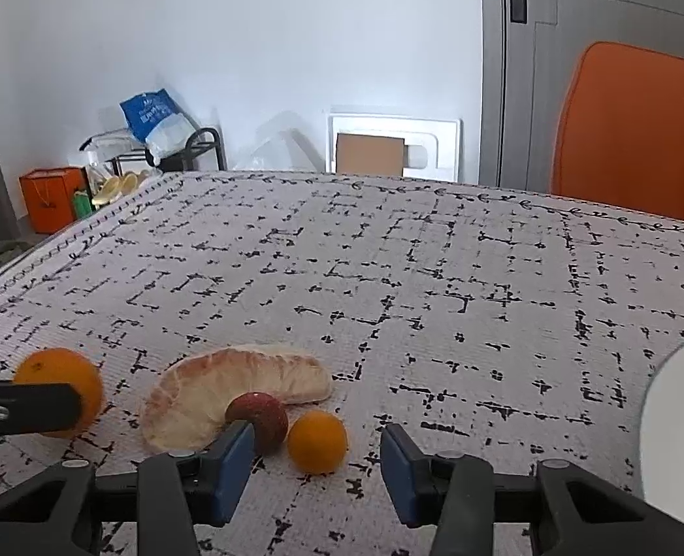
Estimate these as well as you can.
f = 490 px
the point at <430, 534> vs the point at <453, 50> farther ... the point at <453, 50>
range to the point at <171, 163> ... 183 centimetres
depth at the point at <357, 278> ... 30 centimetres
